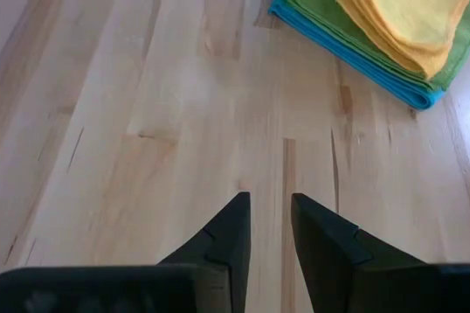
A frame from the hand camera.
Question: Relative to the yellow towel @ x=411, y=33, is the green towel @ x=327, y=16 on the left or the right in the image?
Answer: Left

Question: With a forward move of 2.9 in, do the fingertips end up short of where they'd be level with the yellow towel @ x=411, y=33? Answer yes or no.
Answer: Yes

